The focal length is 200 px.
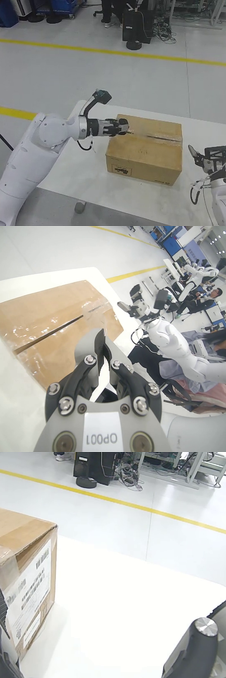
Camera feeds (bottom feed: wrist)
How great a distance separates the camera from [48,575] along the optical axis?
10.95 inches

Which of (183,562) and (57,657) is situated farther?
(183,562)

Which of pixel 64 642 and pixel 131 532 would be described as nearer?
pixel 64 642

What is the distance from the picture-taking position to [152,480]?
9.074 feet

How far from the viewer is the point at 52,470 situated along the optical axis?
7.718ft

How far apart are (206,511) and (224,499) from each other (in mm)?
647

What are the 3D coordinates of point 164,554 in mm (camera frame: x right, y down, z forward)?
(392, -64, 1601)

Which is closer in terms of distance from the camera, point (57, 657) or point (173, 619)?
point (57, 657)

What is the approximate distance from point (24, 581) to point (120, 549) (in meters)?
1.33

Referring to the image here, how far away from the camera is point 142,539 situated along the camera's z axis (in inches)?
66.16

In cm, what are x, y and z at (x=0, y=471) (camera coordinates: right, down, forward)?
(-127.6, -104.2, 209.5)

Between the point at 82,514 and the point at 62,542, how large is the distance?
4.359 feet

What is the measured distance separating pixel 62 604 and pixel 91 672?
0.12 meters

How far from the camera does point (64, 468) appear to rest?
2.46 meters

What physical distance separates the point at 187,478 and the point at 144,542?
1.98 metres

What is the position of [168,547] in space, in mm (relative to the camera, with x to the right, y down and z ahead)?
(435, -116, 1667)

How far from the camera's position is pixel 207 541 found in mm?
1866

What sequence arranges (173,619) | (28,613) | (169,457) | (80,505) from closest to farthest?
(28,613)
(173,619)
(80,505)
(169,457)

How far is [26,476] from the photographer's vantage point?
2112 mm

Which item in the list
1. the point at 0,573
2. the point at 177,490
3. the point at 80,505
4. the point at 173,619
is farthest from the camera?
the point at 177,490

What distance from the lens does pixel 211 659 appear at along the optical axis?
71 mm

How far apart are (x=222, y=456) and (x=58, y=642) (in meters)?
4.06

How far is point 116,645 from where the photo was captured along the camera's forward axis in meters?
0.33
